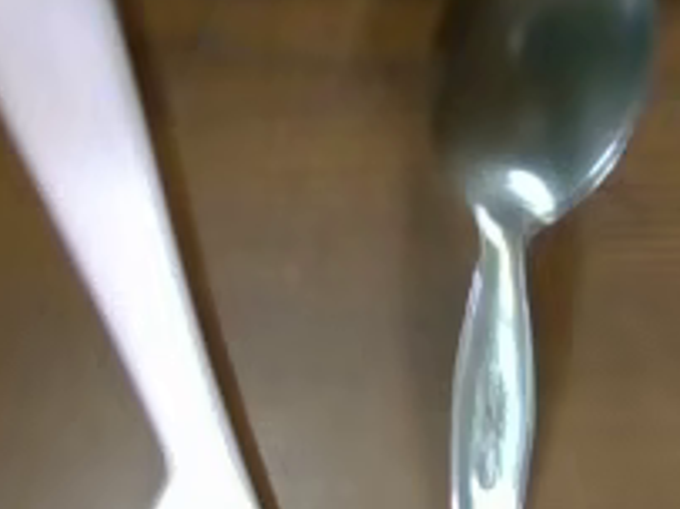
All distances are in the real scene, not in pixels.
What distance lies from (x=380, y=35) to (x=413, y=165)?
0.063 ft

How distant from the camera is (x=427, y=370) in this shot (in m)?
0.171

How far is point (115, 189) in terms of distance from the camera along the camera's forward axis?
17.0cm

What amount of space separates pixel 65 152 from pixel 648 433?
9.9 cm

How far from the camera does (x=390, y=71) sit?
0.153 metres

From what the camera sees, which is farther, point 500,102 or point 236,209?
point 236,209

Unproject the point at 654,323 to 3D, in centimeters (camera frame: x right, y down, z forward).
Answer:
(4.7, 1.0, 15.8)

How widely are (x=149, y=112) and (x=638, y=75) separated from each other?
0.072 metres

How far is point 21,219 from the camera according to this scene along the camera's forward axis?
0.179m

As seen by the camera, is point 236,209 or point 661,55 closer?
point 661,55

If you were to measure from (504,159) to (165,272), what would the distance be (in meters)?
0.061

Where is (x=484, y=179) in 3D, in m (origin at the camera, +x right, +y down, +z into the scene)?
(0.019, -0.010, 0.142)

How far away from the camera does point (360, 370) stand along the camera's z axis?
0.570 ft

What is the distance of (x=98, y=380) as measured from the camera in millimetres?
188

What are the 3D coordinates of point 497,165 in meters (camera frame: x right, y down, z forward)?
(0.021, -0.012, 0.141)

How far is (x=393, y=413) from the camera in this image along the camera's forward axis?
17.6cm

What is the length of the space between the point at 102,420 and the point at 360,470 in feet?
0.148

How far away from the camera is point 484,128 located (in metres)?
0.141

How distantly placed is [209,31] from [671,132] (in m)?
0.066

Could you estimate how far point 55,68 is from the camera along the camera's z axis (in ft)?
0.538
